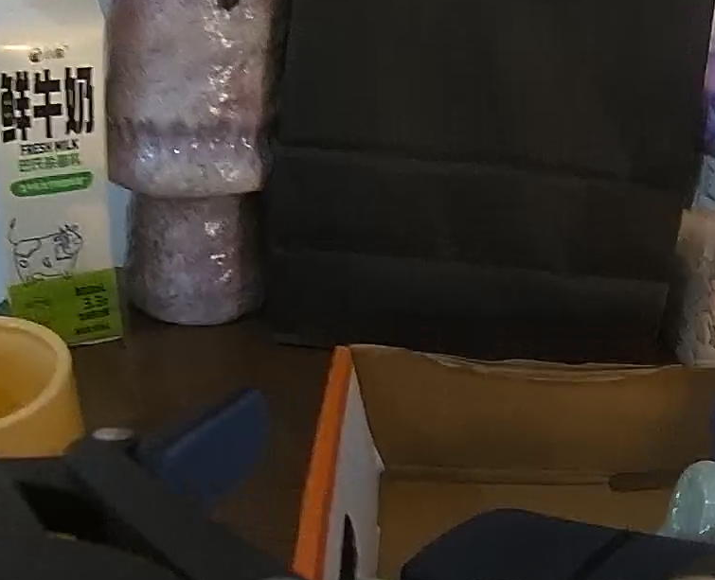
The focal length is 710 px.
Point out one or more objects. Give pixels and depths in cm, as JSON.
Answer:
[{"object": "black paper bag", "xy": [497, 97], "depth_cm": 40.5}, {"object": "dark blue case", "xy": [526, 547], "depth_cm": 24.1}, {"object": "milk carton", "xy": [47, 154], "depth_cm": 38.9}]

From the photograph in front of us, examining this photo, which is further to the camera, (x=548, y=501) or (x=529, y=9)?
(x=529, y=9)

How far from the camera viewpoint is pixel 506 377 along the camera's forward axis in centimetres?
31.4

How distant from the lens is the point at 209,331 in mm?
479

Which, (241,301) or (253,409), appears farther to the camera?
(241,301)

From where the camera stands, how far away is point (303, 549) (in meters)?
0.198

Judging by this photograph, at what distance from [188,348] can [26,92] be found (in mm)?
190

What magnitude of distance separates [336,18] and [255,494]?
0.270 metres

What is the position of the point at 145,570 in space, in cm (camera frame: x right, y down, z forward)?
(-2.2, 2.8, 6.6)

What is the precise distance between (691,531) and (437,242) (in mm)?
250

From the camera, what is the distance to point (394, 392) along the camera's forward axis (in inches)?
12.69

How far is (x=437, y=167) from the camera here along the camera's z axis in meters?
0.425

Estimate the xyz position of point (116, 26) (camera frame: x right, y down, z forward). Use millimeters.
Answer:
(-156, -157, 403)

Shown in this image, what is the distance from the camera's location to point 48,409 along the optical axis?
0.252 metres

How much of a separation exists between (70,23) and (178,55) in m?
0.071

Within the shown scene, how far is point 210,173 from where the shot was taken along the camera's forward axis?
0.434m

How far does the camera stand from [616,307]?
1.443ft

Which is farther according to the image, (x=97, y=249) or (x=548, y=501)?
(x=97, y=249)
